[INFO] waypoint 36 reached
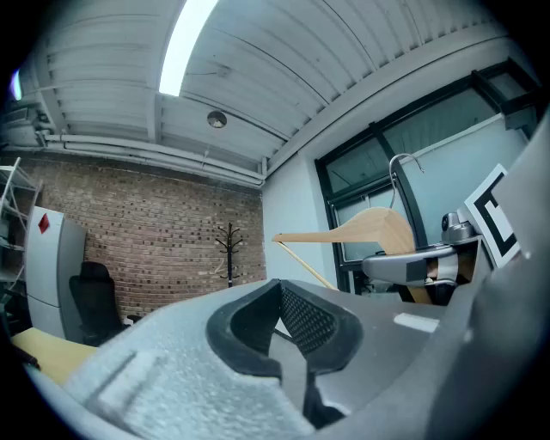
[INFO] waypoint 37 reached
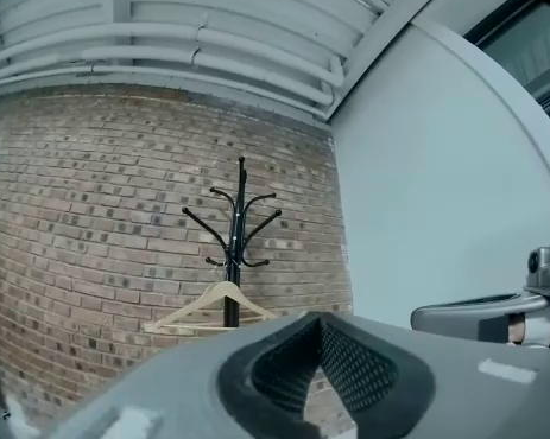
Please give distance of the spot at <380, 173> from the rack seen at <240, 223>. About 0.76m, straight-line.
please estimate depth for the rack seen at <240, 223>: That's 0.66m.
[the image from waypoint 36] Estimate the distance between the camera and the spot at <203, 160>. 1.47m.
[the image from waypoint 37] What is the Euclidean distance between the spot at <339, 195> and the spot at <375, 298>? About 0.70m, straight-line.
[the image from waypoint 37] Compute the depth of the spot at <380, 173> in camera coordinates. It's 0.84m away.
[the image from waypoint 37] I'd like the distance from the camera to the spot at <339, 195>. I'd estimate 1.15m.
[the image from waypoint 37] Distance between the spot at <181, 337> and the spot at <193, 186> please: roughly 0.68m
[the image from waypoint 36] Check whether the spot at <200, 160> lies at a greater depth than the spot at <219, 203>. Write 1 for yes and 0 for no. 0
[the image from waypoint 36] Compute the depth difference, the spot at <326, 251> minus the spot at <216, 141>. Roughly -0.28m.
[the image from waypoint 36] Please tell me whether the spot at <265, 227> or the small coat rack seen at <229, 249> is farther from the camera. The spot at <265, 227> is the farther one.
